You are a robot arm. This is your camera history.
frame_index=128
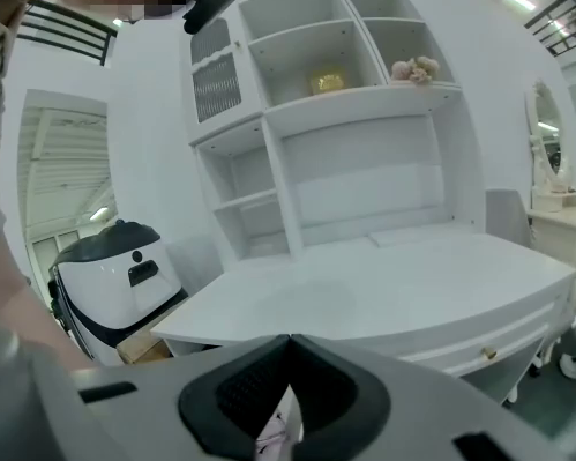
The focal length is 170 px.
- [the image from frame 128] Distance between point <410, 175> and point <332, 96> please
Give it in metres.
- roughly 0.462 m
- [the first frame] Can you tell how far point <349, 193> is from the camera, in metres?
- It's roughly 0.720 m from the lens.
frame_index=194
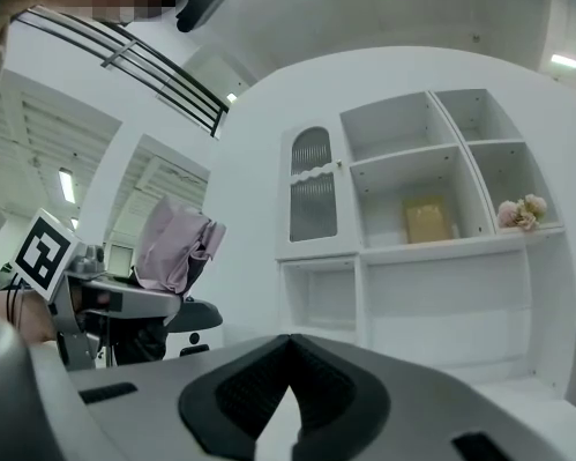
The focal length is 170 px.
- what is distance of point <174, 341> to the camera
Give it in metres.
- Estimated at 0.545 m.
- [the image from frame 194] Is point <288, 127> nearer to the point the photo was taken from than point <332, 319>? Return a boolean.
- False
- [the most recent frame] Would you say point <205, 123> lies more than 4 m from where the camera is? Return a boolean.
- False
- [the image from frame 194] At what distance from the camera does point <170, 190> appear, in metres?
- Maybe 2.478 m.
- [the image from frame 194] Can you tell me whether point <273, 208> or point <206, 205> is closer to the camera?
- Closer: point <273, 208>
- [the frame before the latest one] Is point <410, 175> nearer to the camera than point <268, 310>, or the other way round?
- I'd say point <268, 310>.
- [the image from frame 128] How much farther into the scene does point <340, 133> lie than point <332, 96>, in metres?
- 0.225 m more distance.
